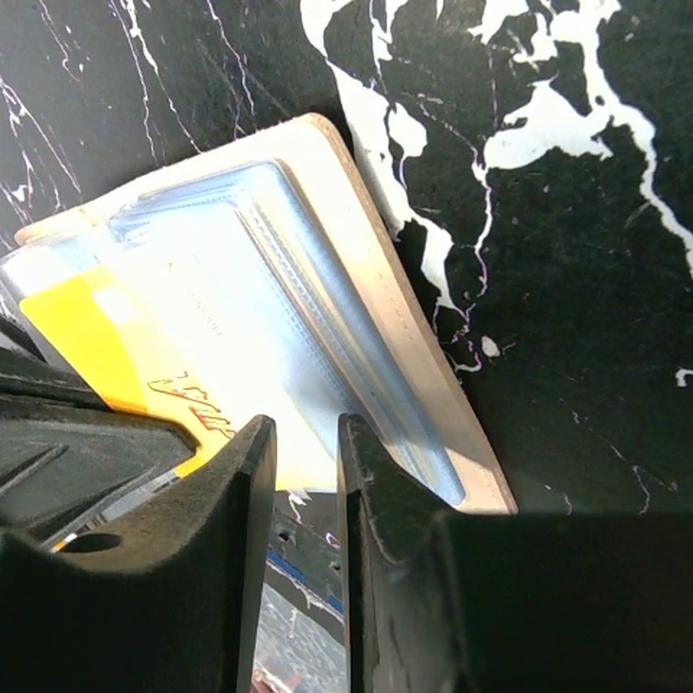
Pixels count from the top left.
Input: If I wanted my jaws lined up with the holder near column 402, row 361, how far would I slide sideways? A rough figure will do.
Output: right by 2 centimeters
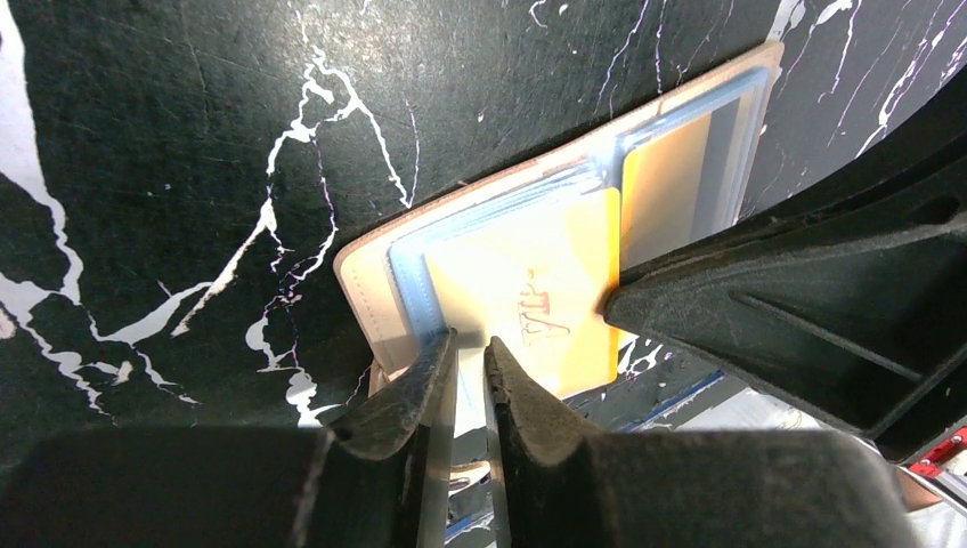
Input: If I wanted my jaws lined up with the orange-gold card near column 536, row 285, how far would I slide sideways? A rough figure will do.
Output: right by 2 centimeters
